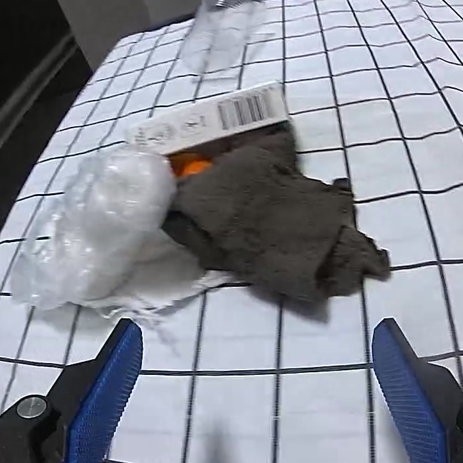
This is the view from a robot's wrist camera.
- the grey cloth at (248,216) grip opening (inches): 3.4
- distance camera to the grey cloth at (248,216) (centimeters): 19.8
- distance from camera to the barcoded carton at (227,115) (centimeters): 22.9
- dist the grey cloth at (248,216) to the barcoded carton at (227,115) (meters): 0.069
